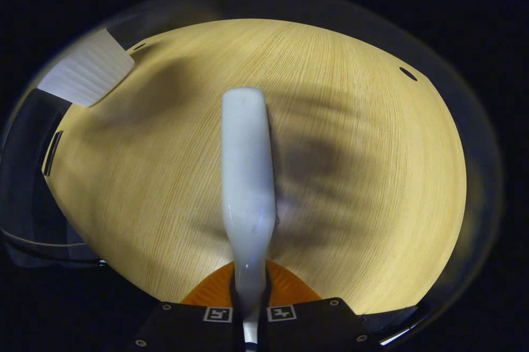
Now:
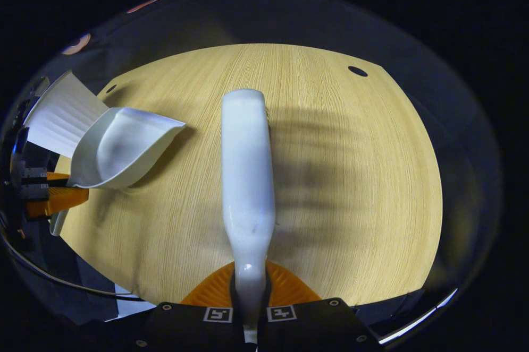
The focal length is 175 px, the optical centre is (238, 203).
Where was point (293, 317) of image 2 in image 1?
on the gripper
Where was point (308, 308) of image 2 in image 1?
on the gripper
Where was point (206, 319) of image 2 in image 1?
on the gripper
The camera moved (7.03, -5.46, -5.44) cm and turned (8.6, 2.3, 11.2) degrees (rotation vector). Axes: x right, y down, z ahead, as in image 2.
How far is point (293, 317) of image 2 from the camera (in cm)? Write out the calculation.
Match in image 1: it moves with the camera, so can't triangulate
Depth by eye ≈ 6.0 cm
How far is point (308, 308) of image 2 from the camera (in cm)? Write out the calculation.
Match in image 1: it moves with the camera, so can't triangulate
Depth by eye ≈ 6.5 cm
